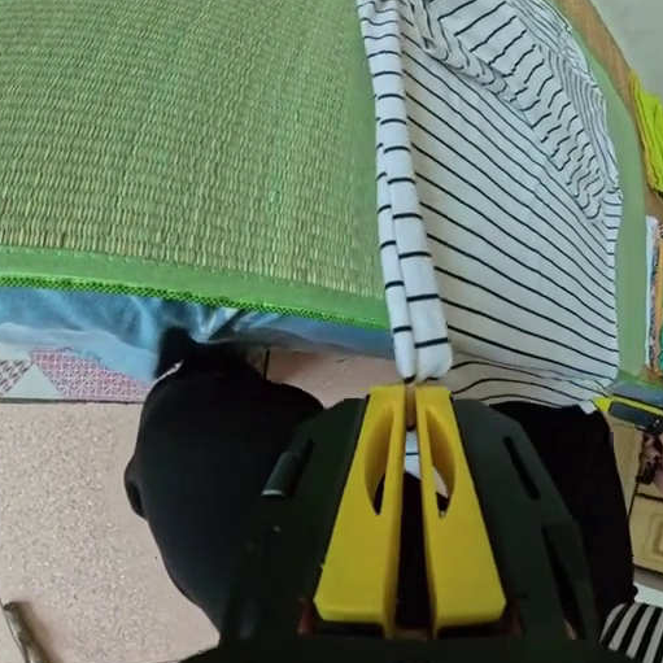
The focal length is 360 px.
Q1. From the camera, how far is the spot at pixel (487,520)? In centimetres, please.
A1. Relative to the camera, the spot at pixel (487,520) sits at a depth of 6.6 centimetres.

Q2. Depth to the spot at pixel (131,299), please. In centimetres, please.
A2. Looking through the camera, the spot at pixel (131,299) is about 16.6 centimetres away.

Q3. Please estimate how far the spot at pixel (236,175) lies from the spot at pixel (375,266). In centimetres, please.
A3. Straight-line distance, the spot at pixel (236,175) to the spot at pixel (375,266): 9.1 centimetres.

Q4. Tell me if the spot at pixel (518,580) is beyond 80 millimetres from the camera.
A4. No

